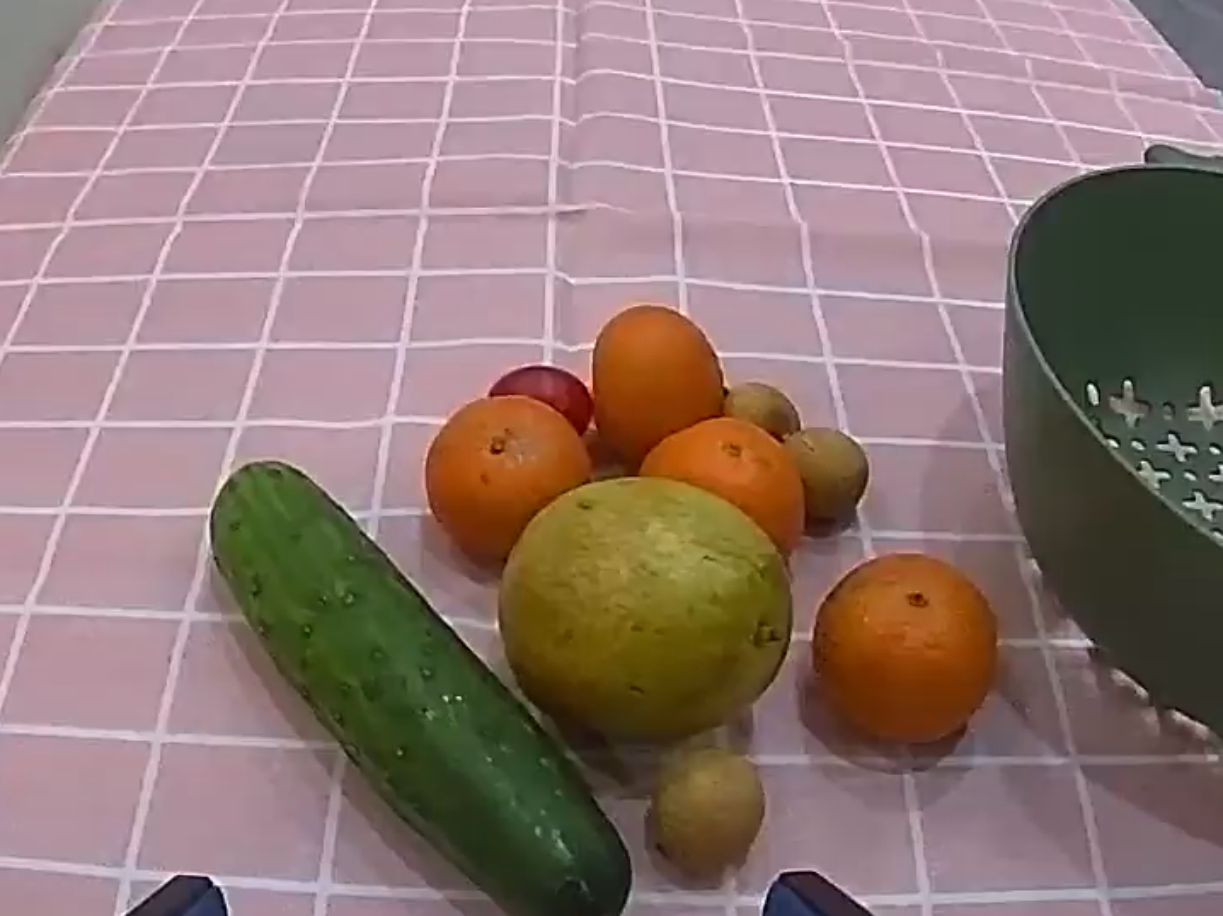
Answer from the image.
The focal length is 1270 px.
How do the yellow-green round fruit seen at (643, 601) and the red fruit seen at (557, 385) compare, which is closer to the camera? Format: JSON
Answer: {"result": "yellow-green round fruit"}
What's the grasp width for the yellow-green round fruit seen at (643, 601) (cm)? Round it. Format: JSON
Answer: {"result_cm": 6}
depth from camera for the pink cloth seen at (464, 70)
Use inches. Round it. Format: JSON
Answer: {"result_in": 21}
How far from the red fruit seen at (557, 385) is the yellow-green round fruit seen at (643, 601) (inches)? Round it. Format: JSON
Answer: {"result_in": 4}
